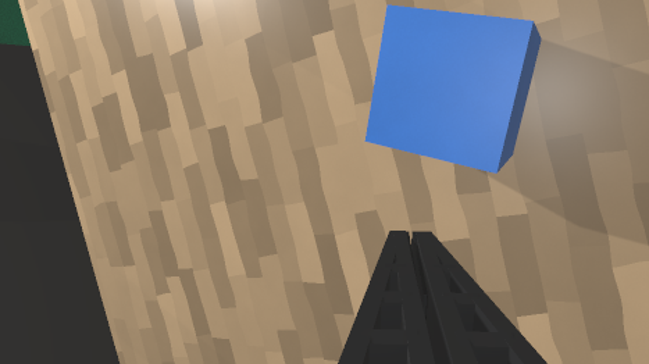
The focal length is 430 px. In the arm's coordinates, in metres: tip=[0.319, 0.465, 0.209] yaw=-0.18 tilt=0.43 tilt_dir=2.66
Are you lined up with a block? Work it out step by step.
Block: pixel (452, 85)
Going straight down, the gripper lands at: (488, 174)
Error right in the image ≈ -0.008 m
Error up in the image ≈ 0.045 m
Image right, in the arm's axes = (cos(yaw), sin(yaw)) = (cos(-0.18), sin(-0.18)) = (0.984, -0.179)
Image up, in the arm's axes = (-sin(yaw), cos(yaw)) = (0.179, 0.984)
Move = error right × image right + error up × image up = -0.008 × (0.984, -0.179) + 0.045 × (0.179, 0.984) = (0.000, 0.046) m
Goal = tip + move = (0.319, 0.465) + (0.000, 0.046) = (0.319, 0.511) m
Length of the move = √(0.000² + 0.046²) = 0.046 m
Lined up (within 0.02 m)? 0.046 ≥ 0.02, so no
